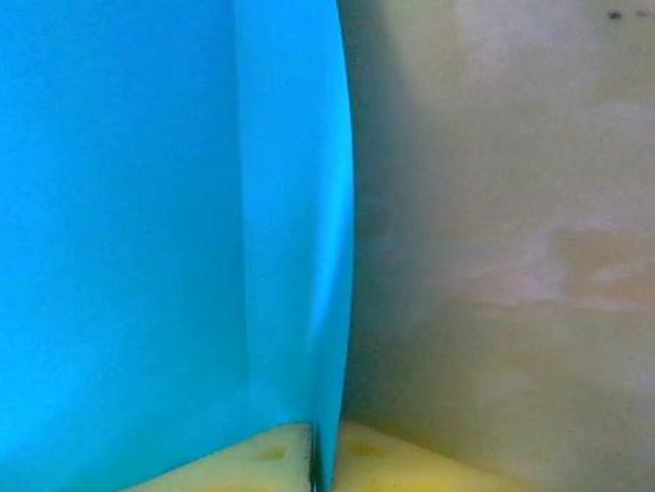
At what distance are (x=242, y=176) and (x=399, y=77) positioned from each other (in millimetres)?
27

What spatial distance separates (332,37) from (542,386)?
49 millimetres

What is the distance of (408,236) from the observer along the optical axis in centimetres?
7.4

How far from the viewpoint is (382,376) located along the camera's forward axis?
8.7cm

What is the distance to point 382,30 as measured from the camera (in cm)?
6.6

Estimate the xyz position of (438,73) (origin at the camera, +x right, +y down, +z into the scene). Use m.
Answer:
(0.013, -0.020, 0.063)

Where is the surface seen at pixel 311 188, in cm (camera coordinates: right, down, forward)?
(-0.2, -0.8, 7.5)

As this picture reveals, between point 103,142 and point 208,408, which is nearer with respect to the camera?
point 103,142

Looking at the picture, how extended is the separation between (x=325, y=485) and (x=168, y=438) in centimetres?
2.9

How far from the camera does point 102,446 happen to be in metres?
0.086

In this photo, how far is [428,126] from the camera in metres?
0.067

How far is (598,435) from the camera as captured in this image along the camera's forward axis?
0.066 m

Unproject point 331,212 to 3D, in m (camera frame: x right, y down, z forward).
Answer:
(0.000, -0.005, 0.075)

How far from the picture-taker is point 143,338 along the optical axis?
82mm

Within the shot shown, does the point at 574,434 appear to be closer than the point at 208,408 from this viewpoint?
Yes

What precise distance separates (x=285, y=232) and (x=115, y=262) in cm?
2.4

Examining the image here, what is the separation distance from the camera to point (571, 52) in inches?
2.10

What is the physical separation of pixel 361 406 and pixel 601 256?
4.9cm

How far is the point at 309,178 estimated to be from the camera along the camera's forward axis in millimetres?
74
